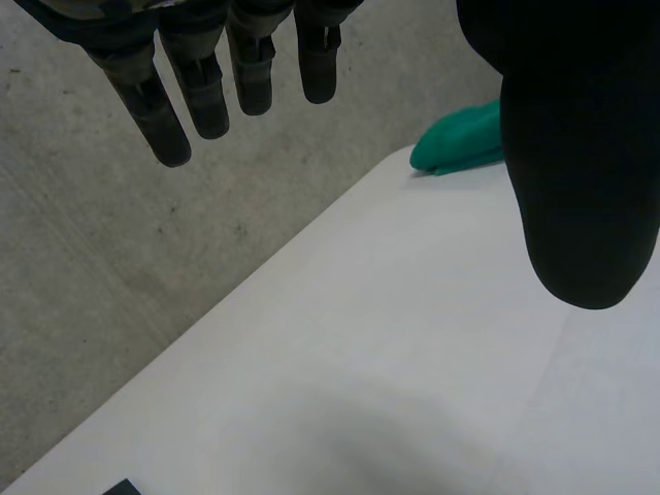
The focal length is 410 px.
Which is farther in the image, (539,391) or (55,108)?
(55,108)

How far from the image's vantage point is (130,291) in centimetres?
60.6

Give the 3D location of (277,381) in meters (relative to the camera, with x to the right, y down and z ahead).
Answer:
(-0.051, 0.125, 0.390)

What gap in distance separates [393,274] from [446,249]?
0.063 m

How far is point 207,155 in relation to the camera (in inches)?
26.99

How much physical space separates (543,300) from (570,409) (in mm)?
99

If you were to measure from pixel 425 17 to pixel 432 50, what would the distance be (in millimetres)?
85

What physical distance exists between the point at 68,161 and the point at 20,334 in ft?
0.789

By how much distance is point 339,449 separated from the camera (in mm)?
283

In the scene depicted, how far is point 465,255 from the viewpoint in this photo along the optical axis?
1.343 feet

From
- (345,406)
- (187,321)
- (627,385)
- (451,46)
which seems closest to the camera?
(627,385)

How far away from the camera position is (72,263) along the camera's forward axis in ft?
1.840

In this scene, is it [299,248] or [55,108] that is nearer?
[55,108]

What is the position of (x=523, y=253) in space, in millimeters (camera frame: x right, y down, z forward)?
(174, 2, 365)

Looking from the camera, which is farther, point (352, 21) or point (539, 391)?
point (352, 21)

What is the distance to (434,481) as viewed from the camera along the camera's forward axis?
0.755 ft

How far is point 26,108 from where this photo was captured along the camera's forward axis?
1.746 feet

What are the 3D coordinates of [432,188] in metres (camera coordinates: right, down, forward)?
(0.153, -0.095, 0.611)

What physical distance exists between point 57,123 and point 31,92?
0.046 m

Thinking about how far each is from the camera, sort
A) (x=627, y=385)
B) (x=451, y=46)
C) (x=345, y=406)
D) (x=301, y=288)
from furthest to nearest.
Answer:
(x=451, y=46)
(x=301, y=288)
(x=345, y=406)
(x=627, y=385)

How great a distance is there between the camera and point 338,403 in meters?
0.322

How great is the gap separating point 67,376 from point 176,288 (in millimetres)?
189

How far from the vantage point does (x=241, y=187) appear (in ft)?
2.375
